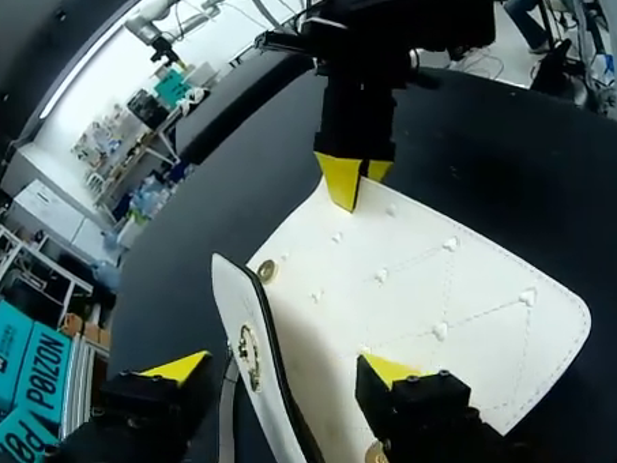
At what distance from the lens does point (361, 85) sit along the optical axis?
158mm

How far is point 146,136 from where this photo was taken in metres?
3.87

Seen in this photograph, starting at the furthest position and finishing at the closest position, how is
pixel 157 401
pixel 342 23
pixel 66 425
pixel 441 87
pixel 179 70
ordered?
pixel 179 70
pixel 66 425
pixel 441 87
pixel 342 23
pixel 157 401

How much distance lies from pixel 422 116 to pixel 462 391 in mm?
291

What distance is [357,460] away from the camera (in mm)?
119

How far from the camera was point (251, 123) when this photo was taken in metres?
0.62

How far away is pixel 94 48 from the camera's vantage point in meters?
2.92

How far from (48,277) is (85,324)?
2798 mm

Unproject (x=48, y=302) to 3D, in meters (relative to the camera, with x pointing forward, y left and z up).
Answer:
(2.185, 2.920, -0.740)

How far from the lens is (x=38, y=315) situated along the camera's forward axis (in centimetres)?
198.6

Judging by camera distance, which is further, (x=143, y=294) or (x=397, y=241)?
(x=143, y=294)

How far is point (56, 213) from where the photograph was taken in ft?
9.96

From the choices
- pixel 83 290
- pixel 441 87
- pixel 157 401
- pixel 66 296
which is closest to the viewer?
pixel 157 401

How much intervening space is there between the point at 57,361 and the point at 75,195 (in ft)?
14.22

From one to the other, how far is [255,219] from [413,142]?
0.20 metres

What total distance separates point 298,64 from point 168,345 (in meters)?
1.07

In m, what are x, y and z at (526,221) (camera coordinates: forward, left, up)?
(0.157, -0.150, 0.011)

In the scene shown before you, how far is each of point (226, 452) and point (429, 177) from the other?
283 millimetres

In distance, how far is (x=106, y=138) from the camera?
12.475 feet

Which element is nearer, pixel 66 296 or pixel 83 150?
pixel 66 296

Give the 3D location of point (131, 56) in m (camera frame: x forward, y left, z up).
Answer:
(3.352, 2.723, 2.913)

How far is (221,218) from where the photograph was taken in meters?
0.42

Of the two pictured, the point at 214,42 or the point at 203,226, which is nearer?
the point at 203,226
